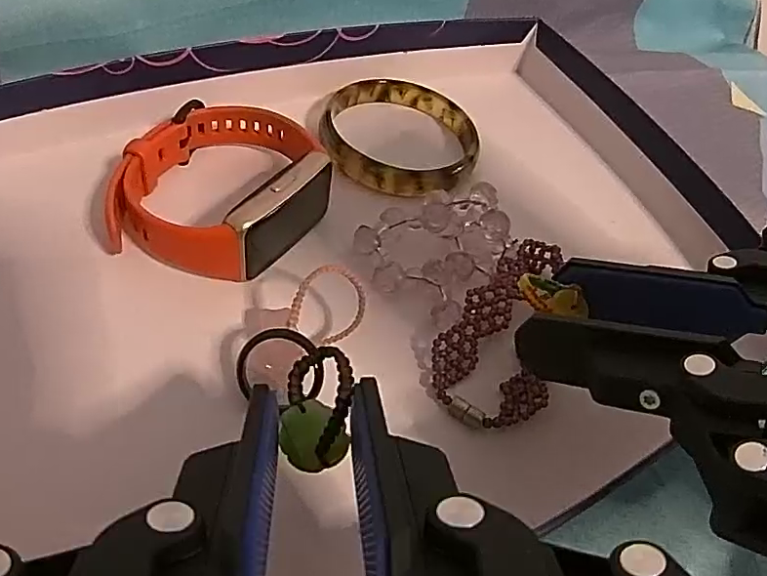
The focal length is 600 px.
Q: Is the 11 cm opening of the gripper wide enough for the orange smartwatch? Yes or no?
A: yes
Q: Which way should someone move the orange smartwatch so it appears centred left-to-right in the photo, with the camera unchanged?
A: right
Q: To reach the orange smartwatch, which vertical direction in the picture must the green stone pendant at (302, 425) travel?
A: up
